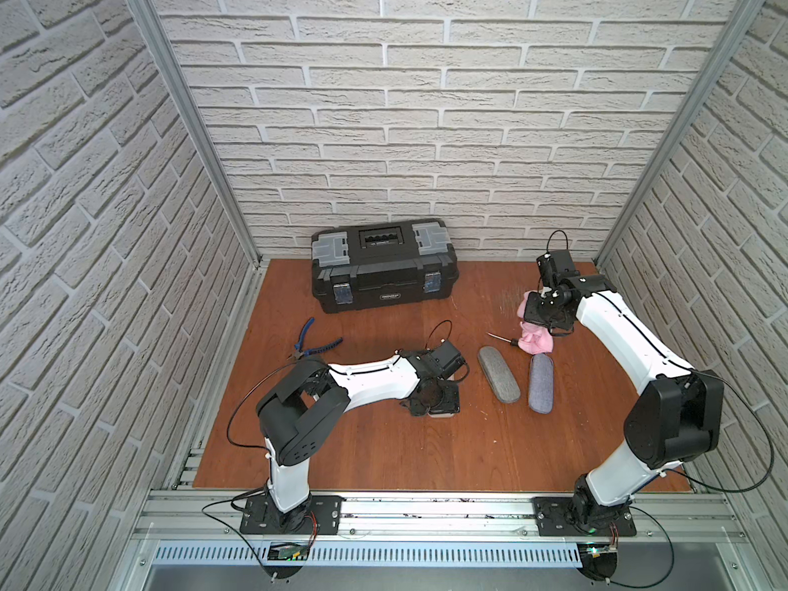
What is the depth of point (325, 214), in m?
1.139
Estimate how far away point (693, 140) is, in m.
0.870
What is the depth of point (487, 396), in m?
0.927
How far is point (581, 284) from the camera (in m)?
0.621
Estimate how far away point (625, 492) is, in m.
0.590
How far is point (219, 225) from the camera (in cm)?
105.1
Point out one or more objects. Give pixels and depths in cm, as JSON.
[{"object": "black plastic toolbox", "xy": [380, 264], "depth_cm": 97.4}]
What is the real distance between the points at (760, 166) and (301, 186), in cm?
105.5
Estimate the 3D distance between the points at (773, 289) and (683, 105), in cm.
48.0
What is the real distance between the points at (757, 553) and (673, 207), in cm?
76.7
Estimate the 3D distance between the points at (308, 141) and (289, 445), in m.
0.776
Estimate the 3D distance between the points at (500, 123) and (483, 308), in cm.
51.3
